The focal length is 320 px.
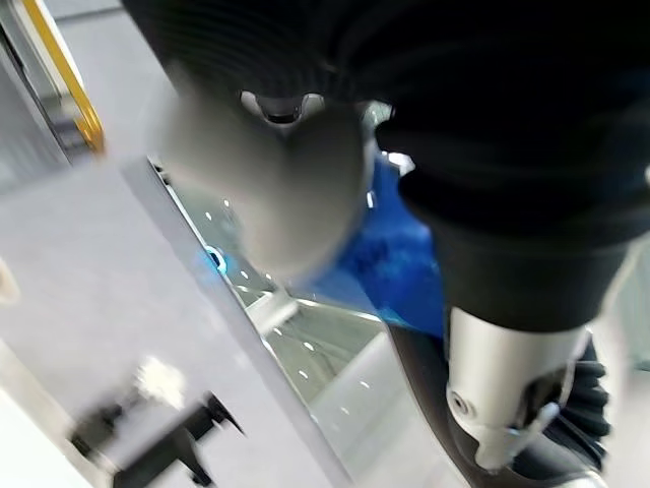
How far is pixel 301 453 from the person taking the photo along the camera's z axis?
675 mm

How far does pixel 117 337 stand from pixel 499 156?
1.884 feet

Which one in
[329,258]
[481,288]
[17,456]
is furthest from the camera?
[17,456]

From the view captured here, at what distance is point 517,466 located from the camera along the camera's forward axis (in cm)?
17.7

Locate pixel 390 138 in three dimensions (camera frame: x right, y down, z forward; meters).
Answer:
(0.013, -0.028, 0.072)

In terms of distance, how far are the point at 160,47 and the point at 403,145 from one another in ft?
0.196

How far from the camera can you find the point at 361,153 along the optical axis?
0.098 meters

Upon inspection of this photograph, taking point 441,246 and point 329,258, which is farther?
point 329,258

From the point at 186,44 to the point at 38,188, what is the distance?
522 millimetres

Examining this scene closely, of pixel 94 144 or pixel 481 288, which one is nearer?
pixel 481 288

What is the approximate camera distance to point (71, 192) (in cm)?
45.4

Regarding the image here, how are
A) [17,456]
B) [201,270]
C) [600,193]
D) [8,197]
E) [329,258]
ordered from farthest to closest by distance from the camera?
1. [201,270]
2. [8,197]
3. [17,456]
4. [329,258]
5. [600,193]

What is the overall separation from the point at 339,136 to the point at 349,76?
35 millimetres

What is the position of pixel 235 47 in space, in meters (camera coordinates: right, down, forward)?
(-0.020, -0.046, 0.067)

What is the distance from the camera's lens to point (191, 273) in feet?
1.798

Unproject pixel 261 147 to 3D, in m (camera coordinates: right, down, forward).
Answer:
(-0.023, -0.037, 0.103)

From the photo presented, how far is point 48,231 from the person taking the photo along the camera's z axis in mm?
439

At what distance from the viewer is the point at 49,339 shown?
0.440 metres

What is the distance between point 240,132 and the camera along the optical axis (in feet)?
0.331

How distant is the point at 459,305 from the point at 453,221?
31 millimetres

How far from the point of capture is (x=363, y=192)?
0.334 feet

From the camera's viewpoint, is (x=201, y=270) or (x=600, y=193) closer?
(x=600, y=193)

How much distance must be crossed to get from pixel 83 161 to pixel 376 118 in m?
0.535
